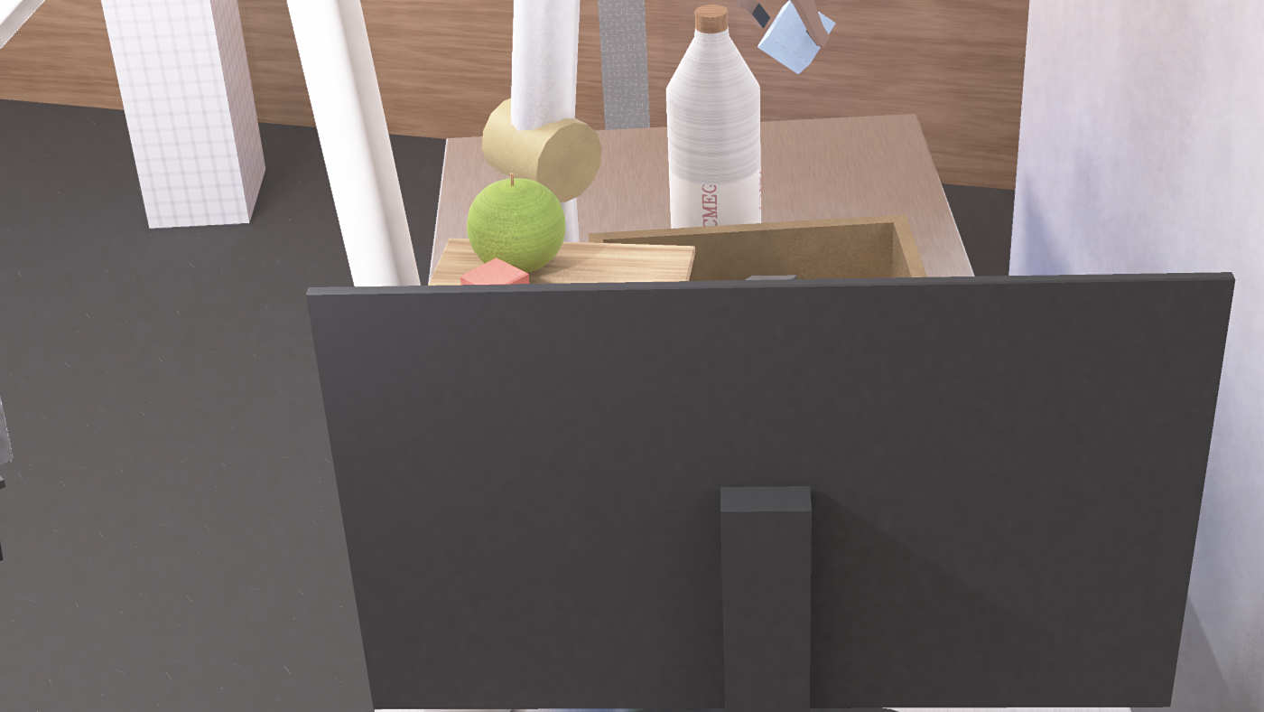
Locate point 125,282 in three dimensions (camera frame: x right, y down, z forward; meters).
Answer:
(-1.028, -0.149, 3.774)

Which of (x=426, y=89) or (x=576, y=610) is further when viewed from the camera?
(x=426, y=89)

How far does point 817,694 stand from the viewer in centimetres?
124.0

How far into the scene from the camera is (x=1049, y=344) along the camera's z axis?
1.084 m

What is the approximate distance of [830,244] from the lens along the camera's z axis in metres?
1.755

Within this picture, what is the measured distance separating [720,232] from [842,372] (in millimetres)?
657

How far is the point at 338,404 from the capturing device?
112.8cm

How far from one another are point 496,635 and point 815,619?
21.0 cm

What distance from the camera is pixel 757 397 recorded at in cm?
111.2

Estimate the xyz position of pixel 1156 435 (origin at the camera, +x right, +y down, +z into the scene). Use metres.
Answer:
(0.314, 0.048, 1.115)

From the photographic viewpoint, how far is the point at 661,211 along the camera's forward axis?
2033 millimetres

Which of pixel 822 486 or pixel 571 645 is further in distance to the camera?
pixel 571 645

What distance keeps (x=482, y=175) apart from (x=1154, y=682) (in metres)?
1.120

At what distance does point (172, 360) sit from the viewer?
351.6 cm

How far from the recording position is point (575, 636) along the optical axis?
1.222 m

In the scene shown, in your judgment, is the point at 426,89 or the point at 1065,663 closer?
the point at 1065,663

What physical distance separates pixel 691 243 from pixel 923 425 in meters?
0.658
